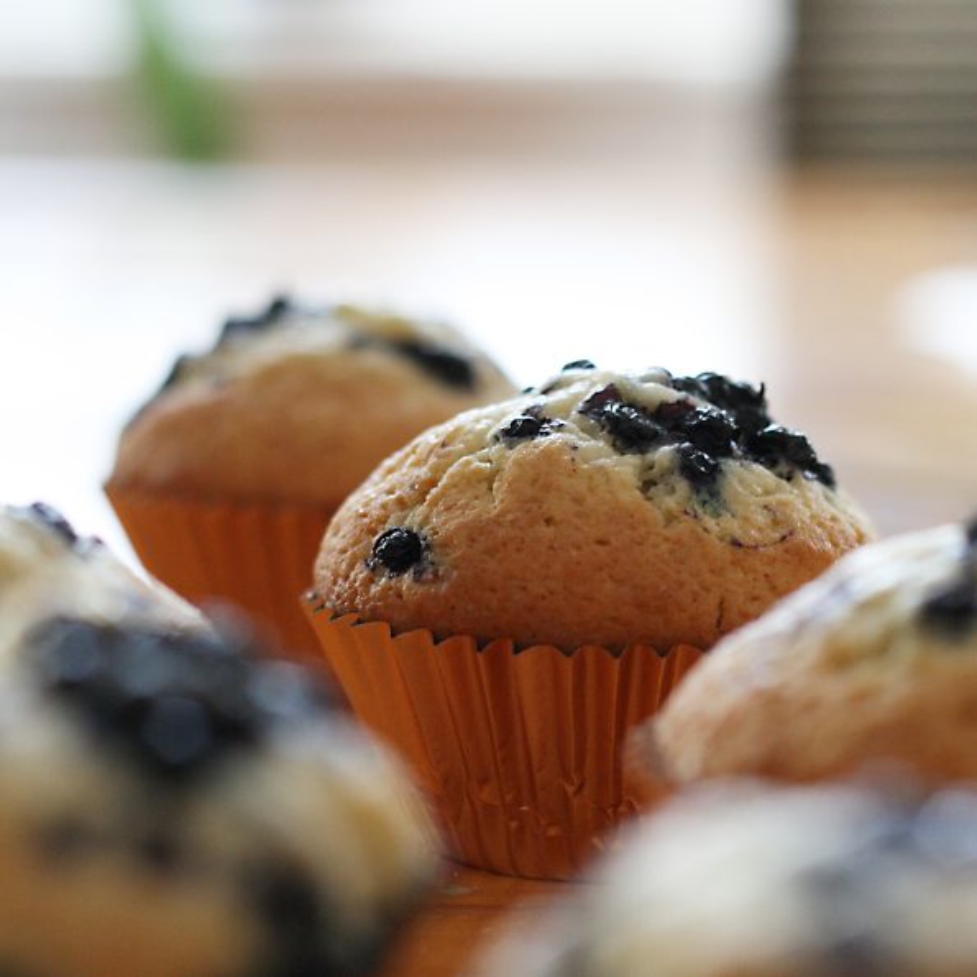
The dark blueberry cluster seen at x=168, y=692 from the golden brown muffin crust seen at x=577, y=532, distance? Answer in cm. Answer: approx 11.3 centimeters
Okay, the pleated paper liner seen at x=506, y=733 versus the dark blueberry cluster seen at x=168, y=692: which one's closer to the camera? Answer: Going with the dark blueberry cluster.
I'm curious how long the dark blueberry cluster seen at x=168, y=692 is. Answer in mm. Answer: close to 27 millimeters
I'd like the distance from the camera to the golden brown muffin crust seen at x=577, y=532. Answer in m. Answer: That's 0.365 meters.
